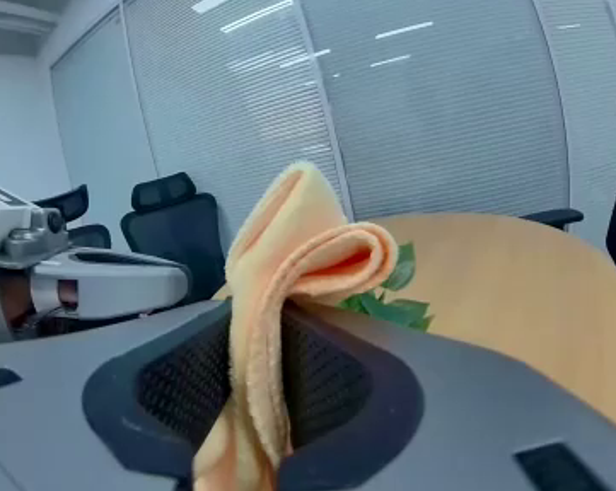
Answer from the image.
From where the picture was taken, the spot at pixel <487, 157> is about 102.2cm away.
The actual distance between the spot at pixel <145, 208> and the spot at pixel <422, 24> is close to 160.9cm.
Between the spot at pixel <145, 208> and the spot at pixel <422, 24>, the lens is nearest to the spot at pixel <422, 24>.
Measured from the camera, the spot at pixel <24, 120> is 114.5cm away.
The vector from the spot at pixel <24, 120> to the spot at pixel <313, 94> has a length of 233.8cm.
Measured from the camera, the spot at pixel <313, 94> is 102.9cm away.
